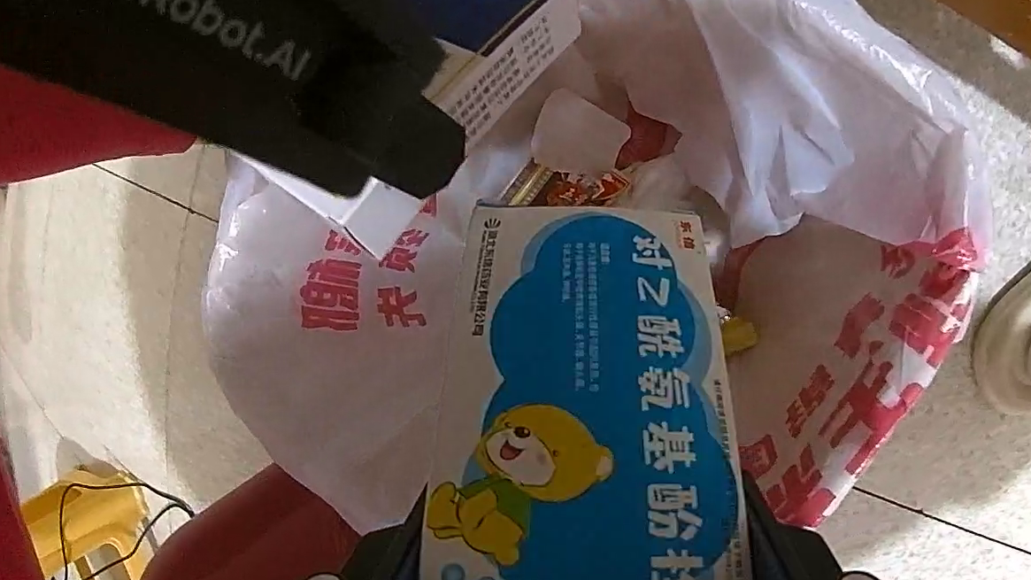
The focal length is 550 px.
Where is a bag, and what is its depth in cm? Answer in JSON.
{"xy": [827, 142], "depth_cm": 16.7}
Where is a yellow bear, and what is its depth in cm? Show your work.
Position in the image: (538, 453)
Edges: (461, 538), (579, 419)
Span in pixels = √((579 - 461)² + (538 - 419)²) = 168 px
True span ≈ 3.1 cm
Distance from the camera = focal length · true span / span in pixels = 550 · 3.1 / 168 = 10.1 cm
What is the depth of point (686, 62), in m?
0.181
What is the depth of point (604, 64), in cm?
25.0
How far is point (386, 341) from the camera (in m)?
0.243
